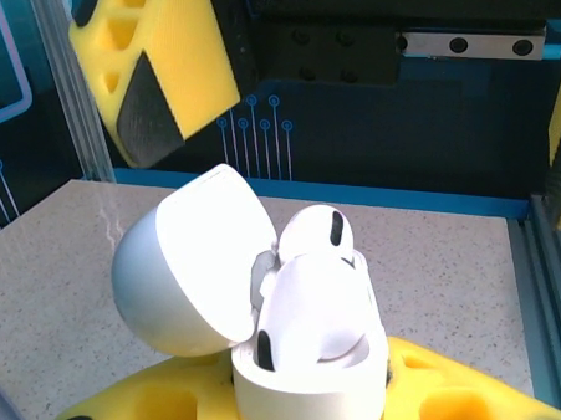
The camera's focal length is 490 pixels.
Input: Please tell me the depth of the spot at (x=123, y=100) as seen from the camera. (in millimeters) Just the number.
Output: 111
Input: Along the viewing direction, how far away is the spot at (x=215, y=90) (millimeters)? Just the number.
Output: 148
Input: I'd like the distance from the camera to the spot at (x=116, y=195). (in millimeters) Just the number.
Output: 787
